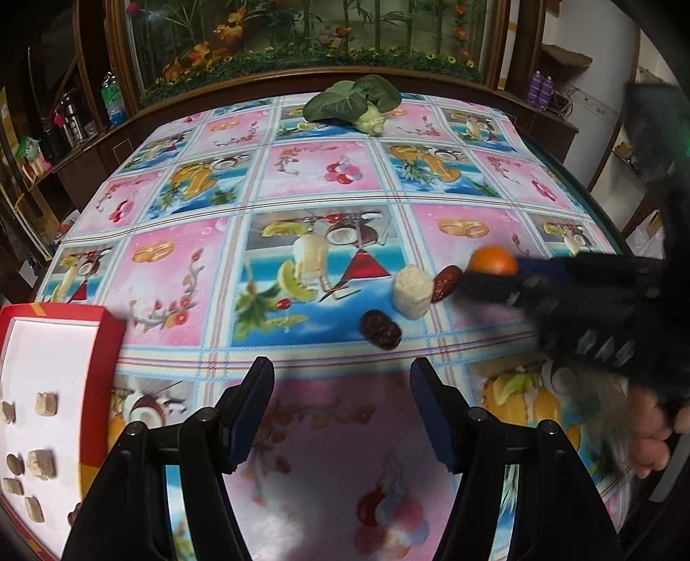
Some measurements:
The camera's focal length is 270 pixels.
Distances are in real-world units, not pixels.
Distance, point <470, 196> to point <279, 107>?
36.3cm
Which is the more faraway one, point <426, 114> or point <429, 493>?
point <426, 114>
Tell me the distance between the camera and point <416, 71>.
86.7cm
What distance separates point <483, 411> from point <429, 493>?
7.5cm
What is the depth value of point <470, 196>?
25.0cm
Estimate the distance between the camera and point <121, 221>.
23.7cm
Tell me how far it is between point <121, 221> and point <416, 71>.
126.9cm
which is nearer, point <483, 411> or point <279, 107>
point <483, 411>
